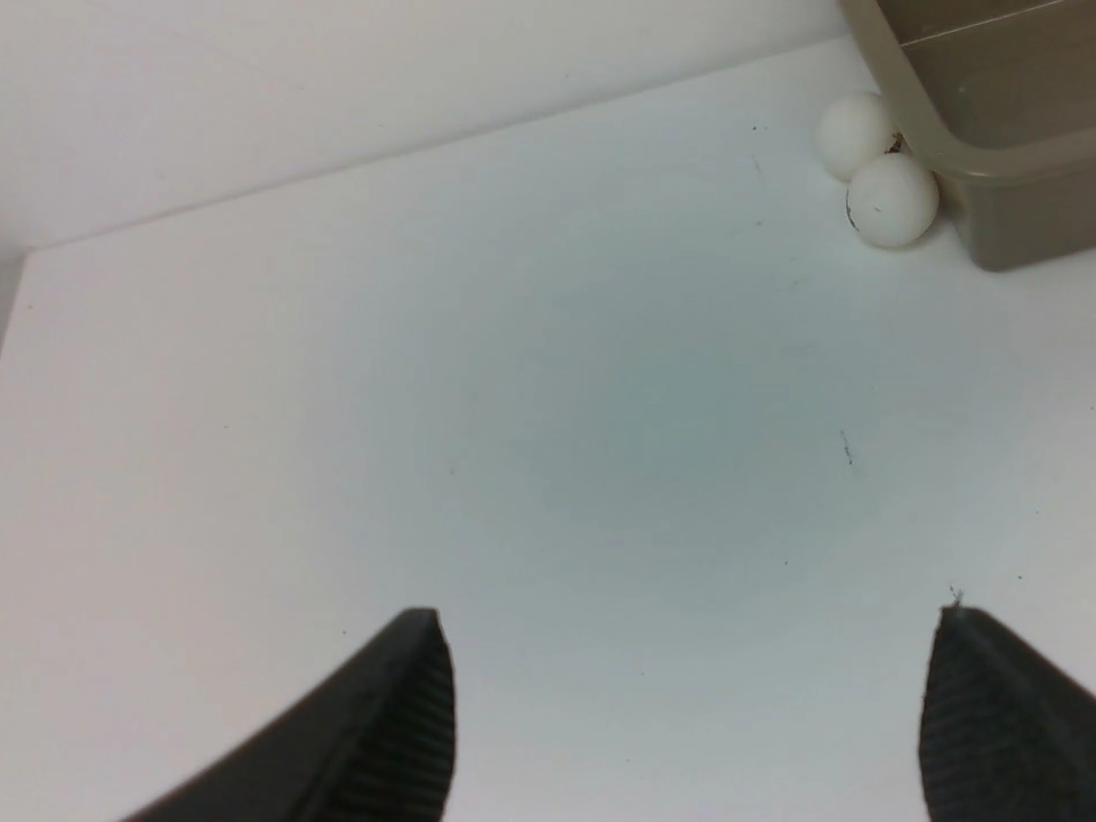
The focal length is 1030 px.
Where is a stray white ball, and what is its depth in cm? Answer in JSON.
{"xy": [892, 201], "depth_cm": 43.7}
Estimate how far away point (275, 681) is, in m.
0.39
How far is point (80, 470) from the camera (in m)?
0.47
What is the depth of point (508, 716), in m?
0.37
